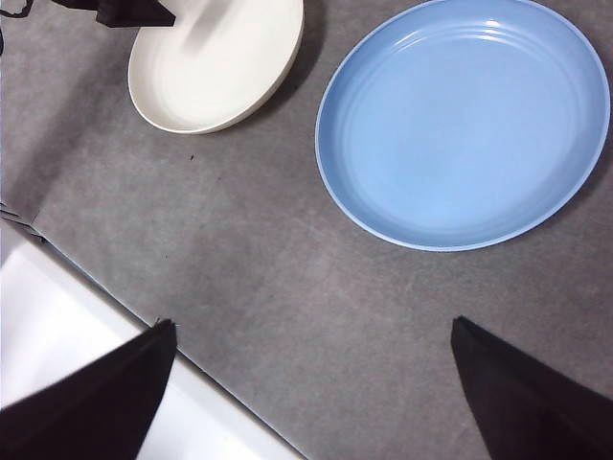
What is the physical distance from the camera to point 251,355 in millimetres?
344

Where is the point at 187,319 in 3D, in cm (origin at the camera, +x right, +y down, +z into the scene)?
(-11.0, 7.9, 37.5)

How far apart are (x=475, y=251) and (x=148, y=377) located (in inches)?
9.84

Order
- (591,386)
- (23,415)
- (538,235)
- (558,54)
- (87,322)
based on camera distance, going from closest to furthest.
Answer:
1. (23,415)
2. (591,386)
3. (538,235)
4. (558,54)
5. (87,322)

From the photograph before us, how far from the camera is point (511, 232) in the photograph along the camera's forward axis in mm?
275

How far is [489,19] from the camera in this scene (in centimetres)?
34.2

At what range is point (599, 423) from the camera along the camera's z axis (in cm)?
7.2

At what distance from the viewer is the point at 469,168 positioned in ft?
1.044

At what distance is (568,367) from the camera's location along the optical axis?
26.3 cm

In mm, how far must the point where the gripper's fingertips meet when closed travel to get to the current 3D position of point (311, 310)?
214

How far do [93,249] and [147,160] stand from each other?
10.5 centimetres

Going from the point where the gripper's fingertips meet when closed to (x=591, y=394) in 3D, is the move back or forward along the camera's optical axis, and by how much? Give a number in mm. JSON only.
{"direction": "back", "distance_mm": 42}

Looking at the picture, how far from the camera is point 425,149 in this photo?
334 mm

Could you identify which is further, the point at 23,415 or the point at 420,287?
the point at 420,287

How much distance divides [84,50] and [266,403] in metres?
0.482

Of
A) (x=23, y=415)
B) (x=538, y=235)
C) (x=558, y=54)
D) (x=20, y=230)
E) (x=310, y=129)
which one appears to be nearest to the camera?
(x=23, y=415)

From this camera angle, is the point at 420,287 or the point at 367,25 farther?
the point at 367,25

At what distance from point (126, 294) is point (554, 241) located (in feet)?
1.178

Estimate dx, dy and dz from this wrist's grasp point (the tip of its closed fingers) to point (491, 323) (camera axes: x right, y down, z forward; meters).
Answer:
(0.116, 0.033, 0.162)

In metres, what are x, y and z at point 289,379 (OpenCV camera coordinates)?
(-0.018, 0.114, 0.326)

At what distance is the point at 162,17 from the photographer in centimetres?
42.7

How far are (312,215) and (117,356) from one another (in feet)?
0.874

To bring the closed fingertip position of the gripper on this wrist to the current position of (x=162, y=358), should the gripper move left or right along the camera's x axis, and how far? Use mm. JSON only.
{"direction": "left", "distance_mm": 40}

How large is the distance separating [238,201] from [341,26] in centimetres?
18.7

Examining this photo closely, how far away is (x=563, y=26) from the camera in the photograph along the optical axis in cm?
30.1

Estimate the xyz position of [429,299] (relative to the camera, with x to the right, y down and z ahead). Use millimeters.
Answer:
(81, 50, 304)

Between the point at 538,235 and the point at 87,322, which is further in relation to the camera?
the point at 87,322
